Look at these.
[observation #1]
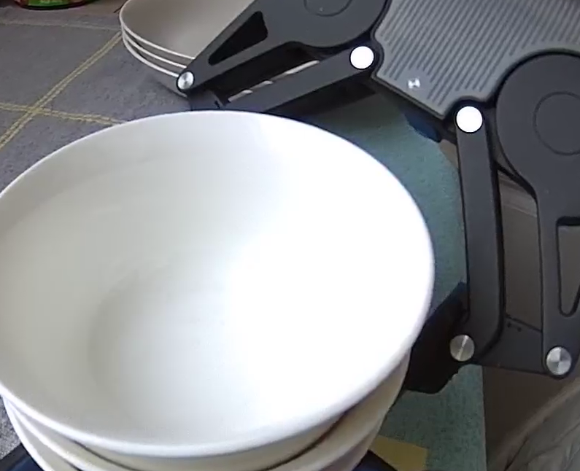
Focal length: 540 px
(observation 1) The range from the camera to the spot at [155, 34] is 37 cm.
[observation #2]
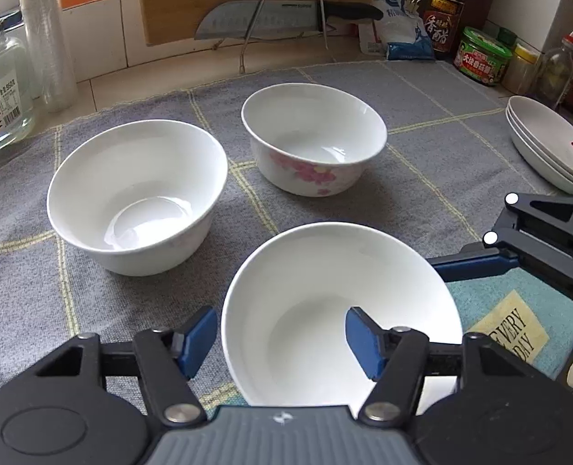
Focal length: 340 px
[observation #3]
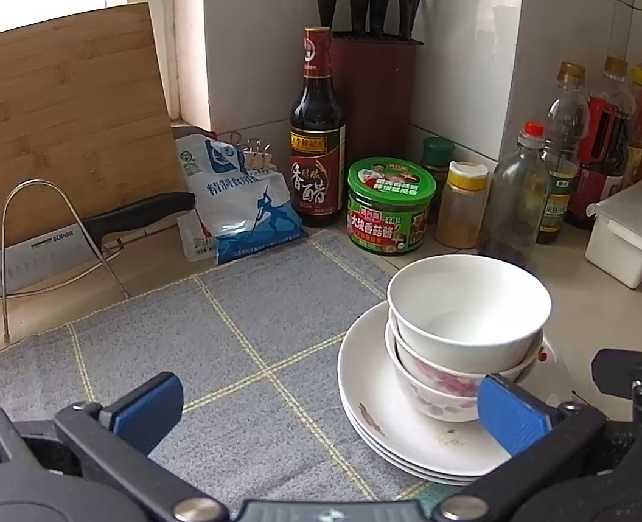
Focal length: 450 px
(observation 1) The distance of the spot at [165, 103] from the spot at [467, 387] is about 25 cm.
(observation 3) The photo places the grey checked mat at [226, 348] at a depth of 38 cm.
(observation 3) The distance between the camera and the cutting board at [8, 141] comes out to 35 cm.
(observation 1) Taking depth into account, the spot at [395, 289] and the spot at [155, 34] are 32 cm apart.
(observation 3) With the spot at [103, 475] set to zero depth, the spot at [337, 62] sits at 43 cm.
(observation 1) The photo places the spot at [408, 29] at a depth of 16 cm.
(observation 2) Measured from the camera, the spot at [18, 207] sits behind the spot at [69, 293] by 4 cm.
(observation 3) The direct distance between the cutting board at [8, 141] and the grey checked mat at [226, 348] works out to 29 cm.
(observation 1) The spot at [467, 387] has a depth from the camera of 22 cm.
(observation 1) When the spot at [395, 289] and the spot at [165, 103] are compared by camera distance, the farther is the spot at [165, 103].
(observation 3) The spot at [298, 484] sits 27 cm from the camera.
